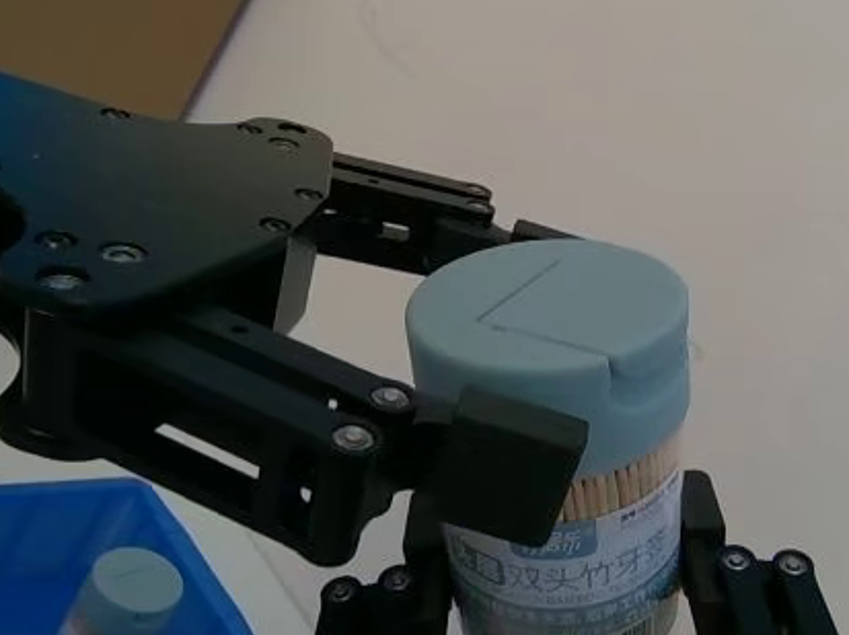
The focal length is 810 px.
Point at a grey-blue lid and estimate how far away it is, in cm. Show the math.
Location: (572, 327)
Edges: (412, 357), (687, 357)
Apparent size = 687 - 412 = 275 px
Physical size: about 4.0 cm
Depth = focal length * physical size / apparent size = 810 * 4.0 / 275 = 11.8 cm
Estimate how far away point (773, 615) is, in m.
0.133
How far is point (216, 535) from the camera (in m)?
0.642
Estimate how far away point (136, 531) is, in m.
0.524
